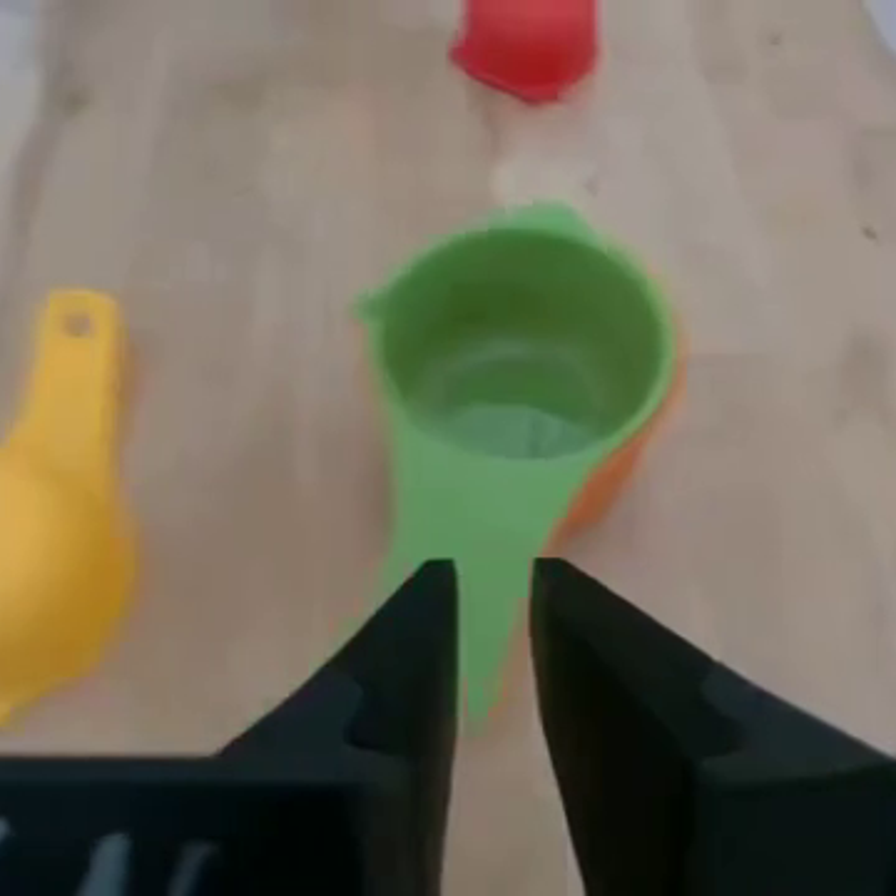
**Question:** Side of the red cup at (526, 41) with respect to the end effector: left or right? Tell me briefly.
**Answer:** Right, as far as I can tell.

**Question:** Side of the green measuring cup at (526, 357) with respect to the end effector: left or right? Tell me briefly.
**Answer:** Right, as far as I can tell.

**Question:** Up or down, in the image from the gripper's camera, to point the fingers at the red cup at (526, 41)? Tell me briefly.
**Answer:** Up, toward the red cup at (526, 41).

